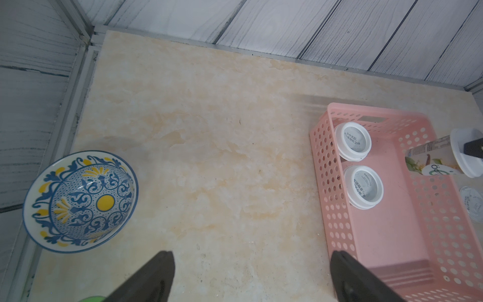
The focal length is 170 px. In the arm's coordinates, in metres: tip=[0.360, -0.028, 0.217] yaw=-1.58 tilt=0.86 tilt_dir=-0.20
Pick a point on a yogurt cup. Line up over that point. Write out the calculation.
Yogurt cup: pixel (353, 137)
Where the gripper would land: (220, 237)
Error right in the picture ≈ 0.232 m
Error up in the picture ≈ 0.160 m
Picture right, in the arm's axes = (cos(yaw), sin(yaw)) = (cos(-1.58), sin(-1.58)) = (-0.009, -1.000)
Picture up, in the arm's axes = (-sin(yaw), cos(yaw)) = (1.000, -0.009)
Move = error right × picture right + error up × picture up = 0.232 × (-0.009, -1.000) + 0.160 × (1.000, -0.009) = (0.158, -0.233) m
Goal = tip + move = (0.360, -0.028) + (0.158, -0.233) = (0.518, -0.261) m
Length of the move = √(0.158² + (-0.233)²) = 0.282 m
Lined up already (within 0.02 m)? 0.282 ≥ 0.02, so no
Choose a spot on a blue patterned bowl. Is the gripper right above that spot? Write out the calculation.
Blue patterned bowl: pixel (81, 198)
Where the gripper would land: (220, 237)
Error right in the picture ≈ -0.205 m
Error up in the picture ≈ 0.050 m
Picture right, in the arm's axes = (cos(yaw), sin(yaw)) = (cos(-1.58), sin(-1.58)) = (-0.009, -1.000)
Picture up, in the arm's axes = (-sin(yaw), cos(yaw)) = (1.000, -0.009)
Move = error right × picture right + error up × picture up = -0.205 × (-0.009, -1.000) + 0.050 × (1.000, -0.009) = (0.052, 0.205) m
Goal = tip + move = (0.360, -0.028) + (0.052, 0.205) = (0.412, 0.177) m
Length of the move = √(0.052² + 0.205²) = 0.211 m
Lined up (within 0.02 m)? 0.211 ≥ 0.02, so no
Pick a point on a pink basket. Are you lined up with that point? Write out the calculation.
Pink basket: pixel (413, 239)
Where the gripper would land: (220, 237)
Error right in the picture ≈ 0.400 m
Error up in the picture ≈ -0.008 m
Picture right, in the arm's axes = (cos(yaw), sin(yaw)) = (cos(-1.58), sin(-1.58)) = (-0.009, -1.000)
Picture up, in the arm's axes = (-sin(yaw), cos(yaw)) = (1.000, -0.009)
Move = error right × picture right + error up × picture up = 0.400 × (-0.009, -1.000) + (-0.008) × (1.000, -0.009) = (-0.012, -0.400) m
Goal = tip + move = (0.360, -0.028) + (-0.012, -0.400) = (0.348, -0.428) m
Length of the move = √((-0.012)² + (-0.400)²) = 0.400 m
Lined up (within 0.02 m)? 0.400 ≥ 0.02, so no
